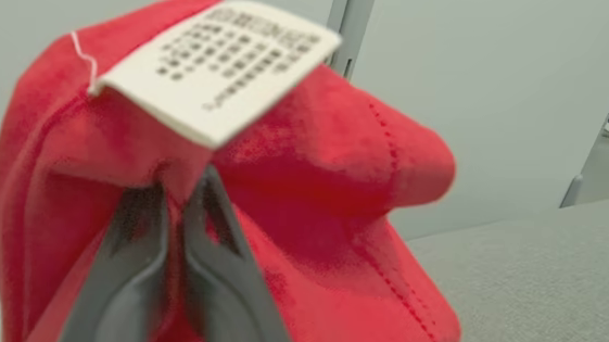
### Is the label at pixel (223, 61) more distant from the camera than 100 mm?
No

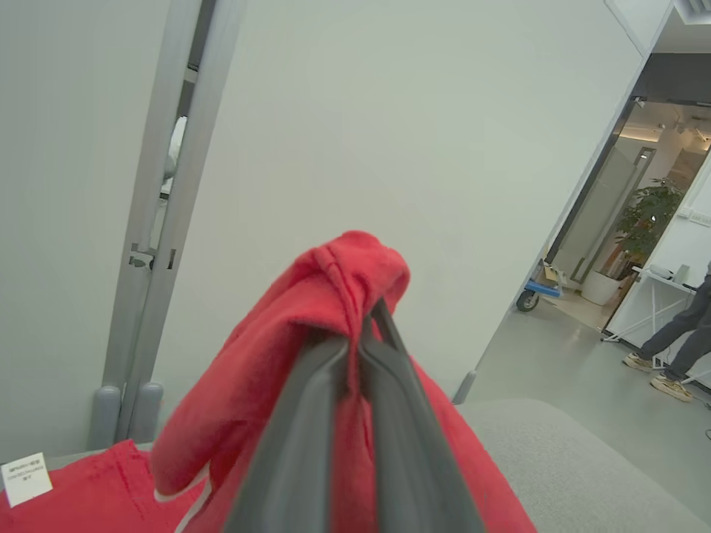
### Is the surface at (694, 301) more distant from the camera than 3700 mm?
No

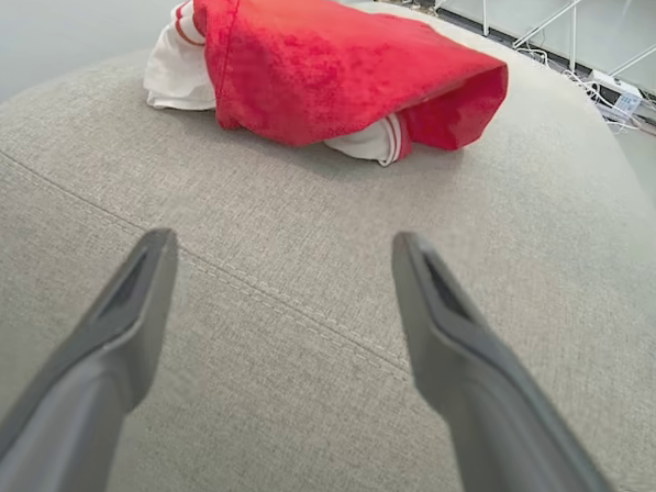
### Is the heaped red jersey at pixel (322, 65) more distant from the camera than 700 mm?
No

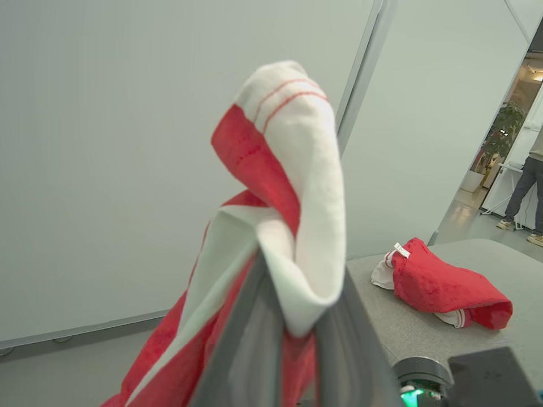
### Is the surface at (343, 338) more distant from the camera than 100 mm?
No

